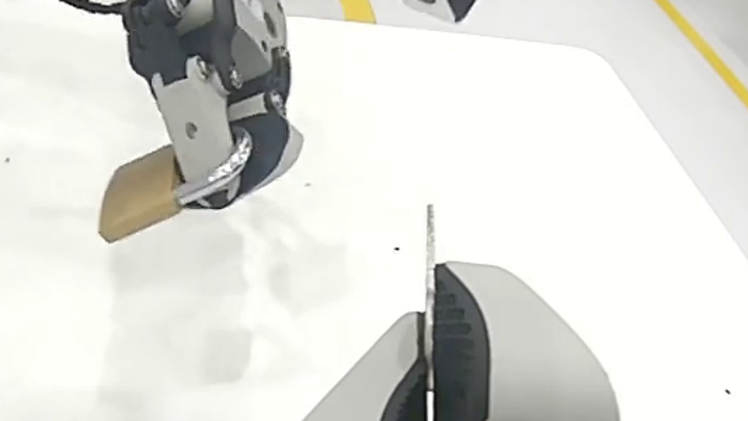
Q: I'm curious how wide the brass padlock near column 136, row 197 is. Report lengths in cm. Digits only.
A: 3.7
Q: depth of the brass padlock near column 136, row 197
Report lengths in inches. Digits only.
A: 10.4
